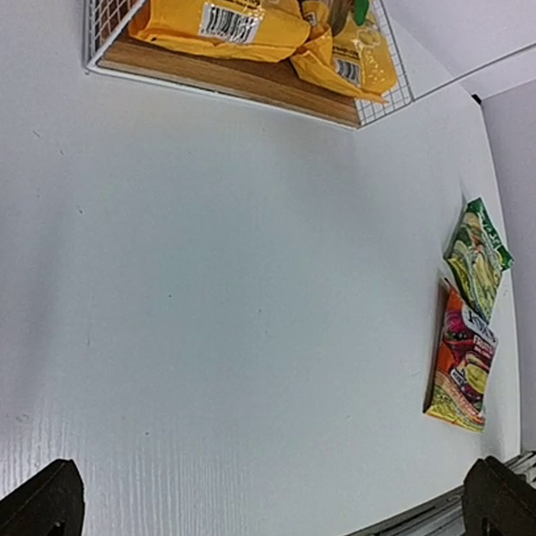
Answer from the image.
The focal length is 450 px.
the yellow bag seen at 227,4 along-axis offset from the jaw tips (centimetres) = 24.7
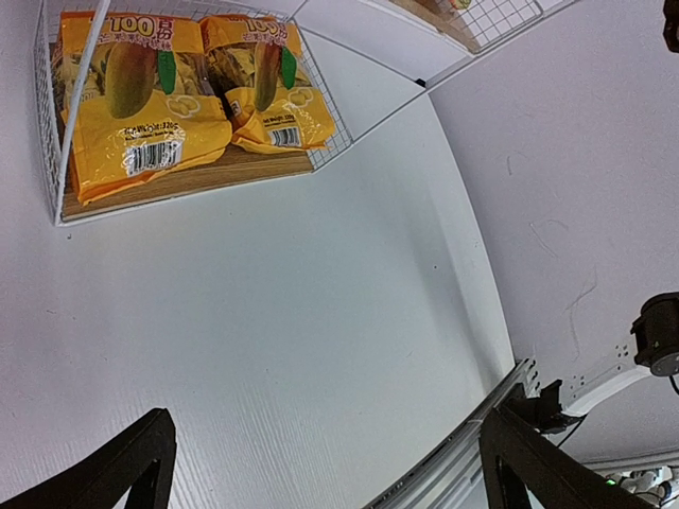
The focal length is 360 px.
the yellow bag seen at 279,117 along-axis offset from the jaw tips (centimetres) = 30.7
